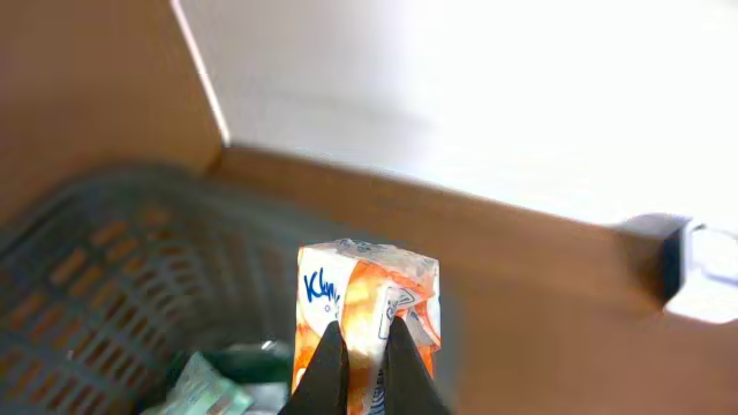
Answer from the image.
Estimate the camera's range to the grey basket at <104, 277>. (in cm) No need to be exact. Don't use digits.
Thirty-one centimetres.

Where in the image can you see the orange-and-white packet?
<369, 288>

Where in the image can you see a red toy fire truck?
No red toy fire truck visible.

